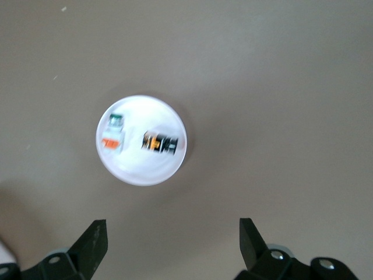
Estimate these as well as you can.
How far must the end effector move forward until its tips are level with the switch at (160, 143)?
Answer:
About 0.282 meters
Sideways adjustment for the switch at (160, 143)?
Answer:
0.040 meters left
